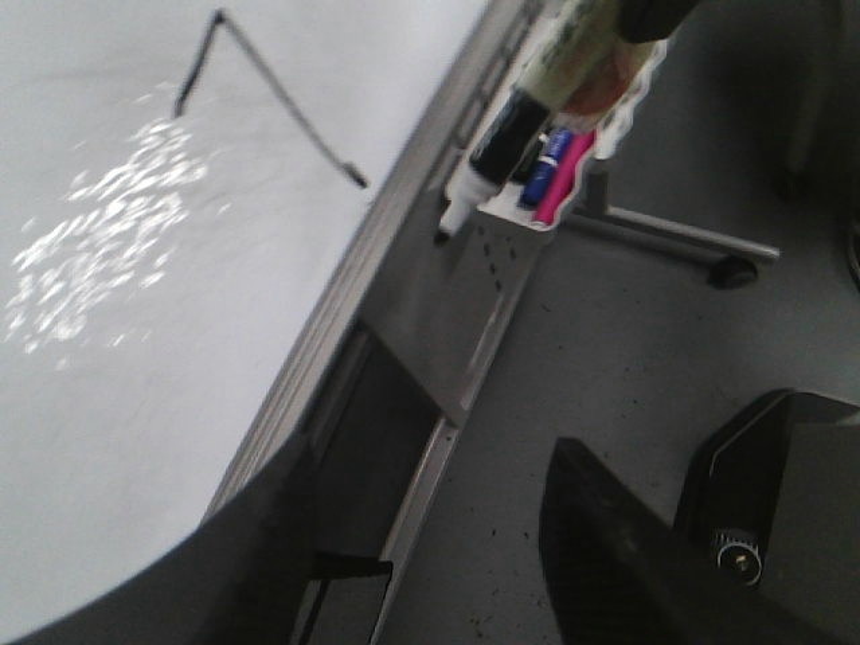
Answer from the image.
Tapping the marker near (x=581, y=39) on its left edge sends it which way, toward the centre or away from the centre of the image?
=> away from the centre
Going to the marker near (x=581, y=39) and then back again, does the gripper move rightward first, in the camera's view?
=> yes
